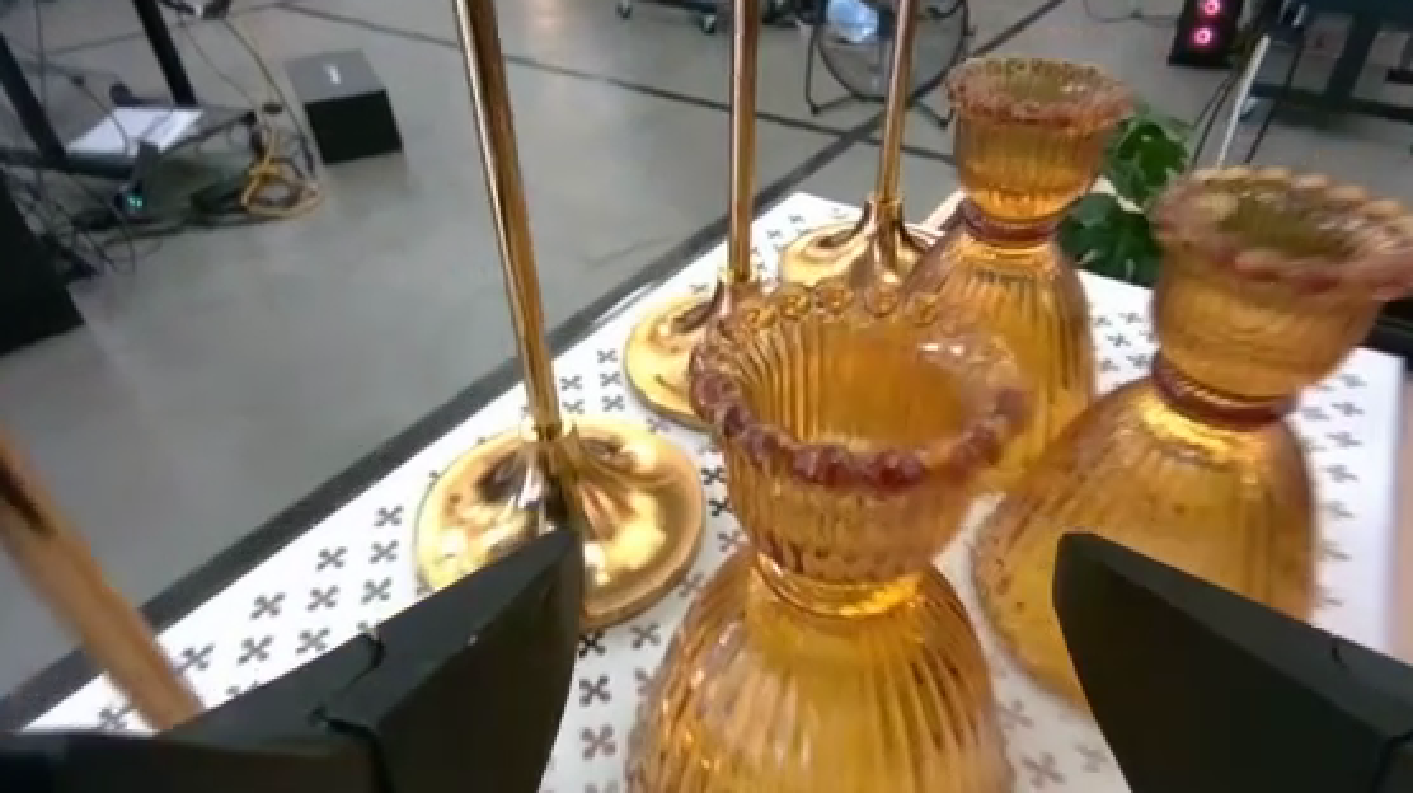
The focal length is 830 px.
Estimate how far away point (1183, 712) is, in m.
0.08
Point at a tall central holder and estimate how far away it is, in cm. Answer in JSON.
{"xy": [875, 247], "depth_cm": 26.7}
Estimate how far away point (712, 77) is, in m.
3.41
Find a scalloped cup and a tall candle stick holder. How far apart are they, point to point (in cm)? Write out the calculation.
Scalloped cup: at (1292, 250), depth: about 12.6 cm
Tall candle stick holder: at (163, 690), depth: about 9.8 cm
Gap in the image plane: about 16.5 cm
Depth gap = 12.6 - 9.8 = 2.8 cm
Distance = sqrt(gap in the image plane^2 + depth gap^2) = sqrt(16.5^2 + 2.8^2) = 16.7 cm
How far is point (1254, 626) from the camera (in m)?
0.08
